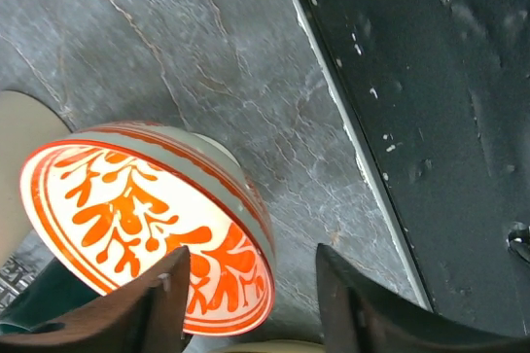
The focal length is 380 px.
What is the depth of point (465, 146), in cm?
14.1
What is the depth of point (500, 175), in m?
0.144
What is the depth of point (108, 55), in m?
0.169
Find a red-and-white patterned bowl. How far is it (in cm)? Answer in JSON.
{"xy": [119, 194], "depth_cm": 19.3}
